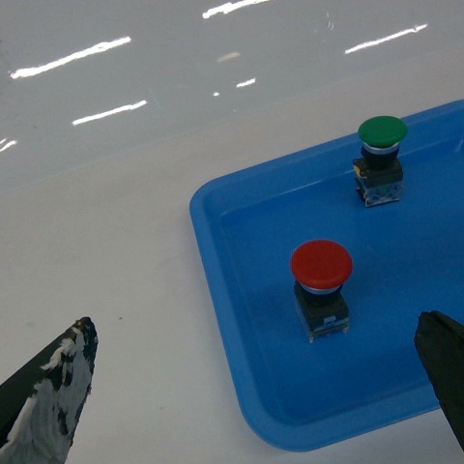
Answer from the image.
**What's the left-right separation from the fingertips to the green-capped button seen at (x=381, y=130), in centimeters? A rough figure will do.**
Right 12 cm

**I need to center on the blue tray. Shift left or right?**
Right

**How far does the red button seen at (x=320, y=263) sit from the gripper fingertips, in centimeters? A rough figure will do.**
15 cm

